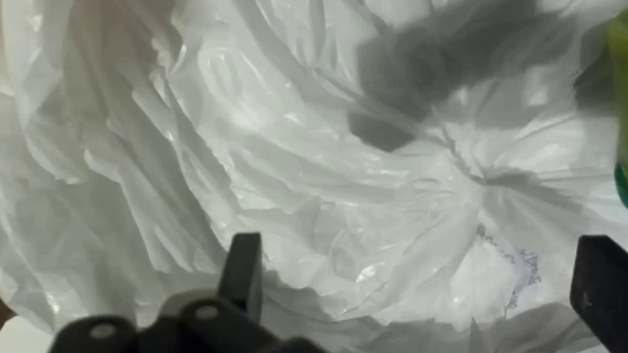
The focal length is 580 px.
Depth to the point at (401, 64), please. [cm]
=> 20.0 cm.
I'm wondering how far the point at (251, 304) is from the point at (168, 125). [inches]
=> 4.1 in.
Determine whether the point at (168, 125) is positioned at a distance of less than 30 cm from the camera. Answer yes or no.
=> Yes.
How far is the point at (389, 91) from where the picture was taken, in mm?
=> 207 mm.
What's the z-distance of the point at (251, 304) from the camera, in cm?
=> 12.9 cm.
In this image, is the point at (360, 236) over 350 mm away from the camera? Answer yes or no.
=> No.
